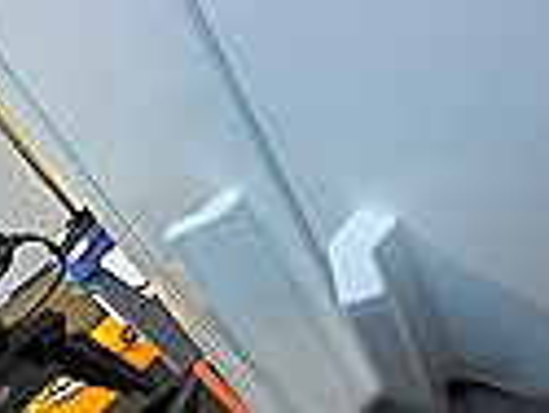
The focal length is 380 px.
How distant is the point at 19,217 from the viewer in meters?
1.876

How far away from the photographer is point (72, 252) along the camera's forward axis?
4.638ft

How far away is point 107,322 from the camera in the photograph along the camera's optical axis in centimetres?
201.0

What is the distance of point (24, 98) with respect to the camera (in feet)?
1.071

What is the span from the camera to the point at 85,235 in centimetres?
147.0

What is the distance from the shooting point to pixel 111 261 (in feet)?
3.979

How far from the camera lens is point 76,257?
4.489ft

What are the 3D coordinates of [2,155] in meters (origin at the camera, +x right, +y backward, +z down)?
(-1.328, -1.820, -0.246)

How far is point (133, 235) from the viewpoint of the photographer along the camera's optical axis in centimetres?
39.1

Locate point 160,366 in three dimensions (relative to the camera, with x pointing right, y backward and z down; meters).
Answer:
(-0.495, -1.639, 0.697)

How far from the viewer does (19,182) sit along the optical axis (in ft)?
6.129

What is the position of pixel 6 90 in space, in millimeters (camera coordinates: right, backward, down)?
(-243, -339, -106)
